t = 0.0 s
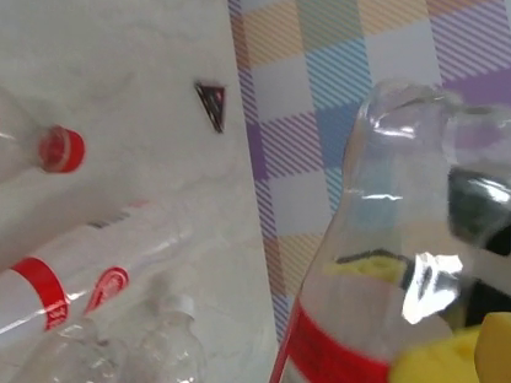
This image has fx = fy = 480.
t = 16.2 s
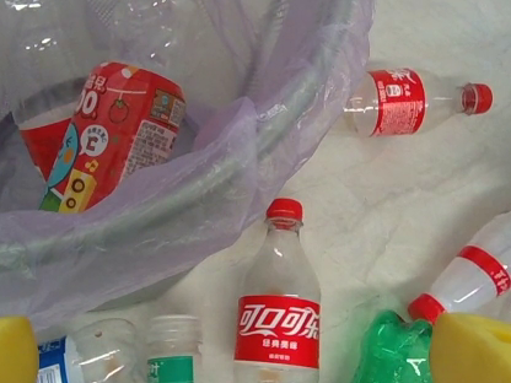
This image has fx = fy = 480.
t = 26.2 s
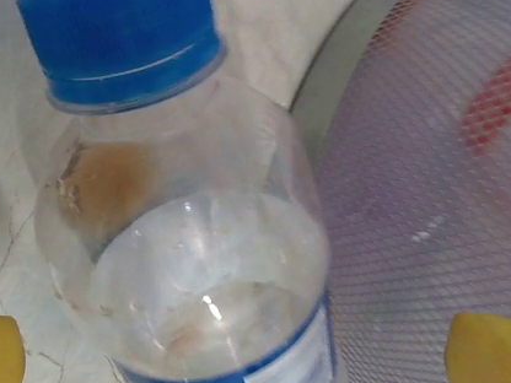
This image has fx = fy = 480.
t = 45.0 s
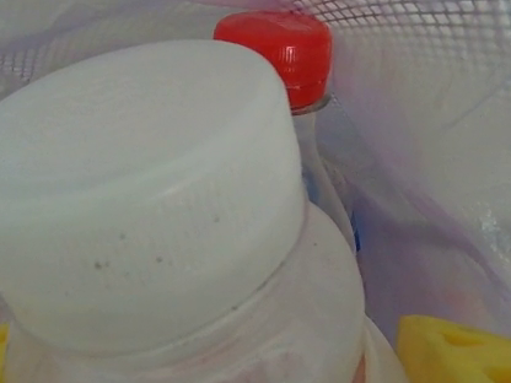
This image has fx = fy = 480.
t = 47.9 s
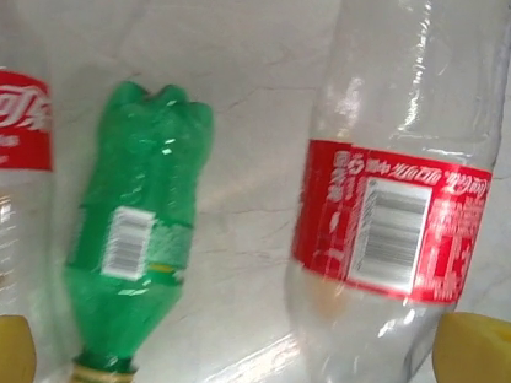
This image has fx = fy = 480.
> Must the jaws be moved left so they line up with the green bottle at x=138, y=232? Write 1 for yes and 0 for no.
1
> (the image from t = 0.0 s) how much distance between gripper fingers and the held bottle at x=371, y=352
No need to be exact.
117 millimeters
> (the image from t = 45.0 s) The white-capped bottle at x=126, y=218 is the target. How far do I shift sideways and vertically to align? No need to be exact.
left 12 millimeters, then up 43 millimeters
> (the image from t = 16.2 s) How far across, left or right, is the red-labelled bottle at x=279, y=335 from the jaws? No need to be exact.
right 34 millimeters
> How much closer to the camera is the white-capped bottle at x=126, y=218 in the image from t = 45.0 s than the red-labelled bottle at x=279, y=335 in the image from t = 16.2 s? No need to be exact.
278 millimeters
